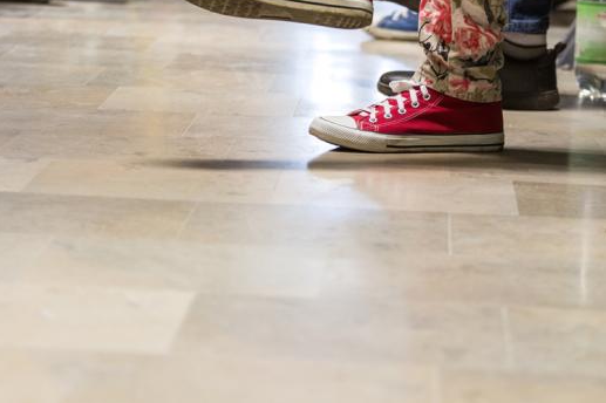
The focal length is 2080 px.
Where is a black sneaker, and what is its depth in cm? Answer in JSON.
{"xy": [515, 82], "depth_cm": 327.6}
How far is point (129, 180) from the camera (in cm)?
278.2
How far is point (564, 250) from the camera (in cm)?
258.1
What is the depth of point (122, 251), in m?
2.532
